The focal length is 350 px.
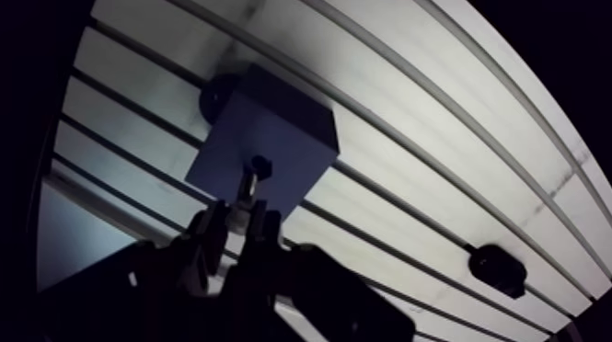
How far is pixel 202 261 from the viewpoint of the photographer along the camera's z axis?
13.2 centimetres

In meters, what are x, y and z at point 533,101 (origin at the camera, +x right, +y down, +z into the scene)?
(0.204, -0.064, 0.265)

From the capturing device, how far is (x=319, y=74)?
0.260m

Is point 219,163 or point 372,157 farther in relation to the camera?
point 372,157

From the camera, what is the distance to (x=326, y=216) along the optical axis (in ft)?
1.099

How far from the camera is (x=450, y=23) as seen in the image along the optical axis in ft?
0.793

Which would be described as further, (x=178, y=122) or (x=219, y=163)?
(x=178, y=122)

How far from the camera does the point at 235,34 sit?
0.828ft

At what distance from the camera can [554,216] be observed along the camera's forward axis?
13.00 inches

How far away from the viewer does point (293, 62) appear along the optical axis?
0.262m

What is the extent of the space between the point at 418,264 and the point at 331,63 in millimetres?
243

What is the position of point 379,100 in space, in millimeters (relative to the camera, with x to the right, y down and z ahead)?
(58, -56, 270)

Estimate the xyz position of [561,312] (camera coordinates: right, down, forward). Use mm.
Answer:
(432, 234, 442)

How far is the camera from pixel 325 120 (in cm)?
24.8

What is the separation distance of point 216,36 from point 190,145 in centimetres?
9.9

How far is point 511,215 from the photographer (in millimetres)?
328

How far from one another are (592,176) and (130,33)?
481mm

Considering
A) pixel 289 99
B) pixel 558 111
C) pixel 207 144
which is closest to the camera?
pixel 207 144

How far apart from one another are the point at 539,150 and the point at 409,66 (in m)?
0.160

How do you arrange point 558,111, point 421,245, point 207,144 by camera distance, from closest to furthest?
point 207,144 < point 558,111 < point 421,245

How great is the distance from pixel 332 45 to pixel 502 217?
0.260 m

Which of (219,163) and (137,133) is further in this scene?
(137,133)

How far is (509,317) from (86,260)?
0.587 meters
